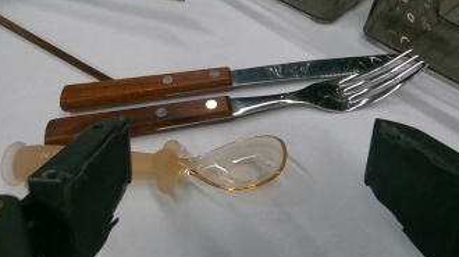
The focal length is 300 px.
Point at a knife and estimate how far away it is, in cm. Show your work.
Pixel: (202, 82)
Endpoints: (226, 67), (229, 91)
Apparent size = √((229 - 226)² + (91 - 67)²) = 24 px
Real size ≈ 1.4 cm
Depth = focal length · real size / apparent size = 300 · 1.4 / 24 = 17.5 cm
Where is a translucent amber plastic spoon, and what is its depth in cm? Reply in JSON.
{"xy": [202, 160], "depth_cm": 14.4}
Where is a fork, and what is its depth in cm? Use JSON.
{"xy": [237, 106], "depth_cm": 16.2}
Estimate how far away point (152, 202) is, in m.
0.14
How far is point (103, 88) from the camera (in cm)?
17.0
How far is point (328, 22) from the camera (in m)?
0.21
